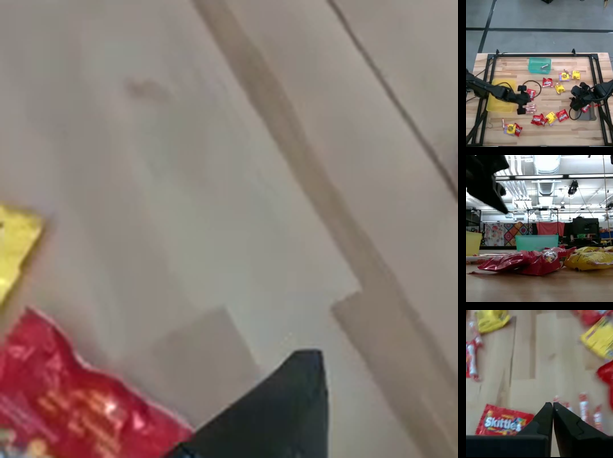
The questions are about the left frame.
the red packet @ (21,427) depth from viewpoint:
255 mm
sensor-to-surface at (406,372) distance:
238 mm
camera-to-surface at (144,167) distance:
280 mm
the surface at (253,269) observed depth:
260 mm
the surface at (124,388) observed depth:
253 mm
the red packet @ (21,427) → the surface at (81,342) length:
32 mm
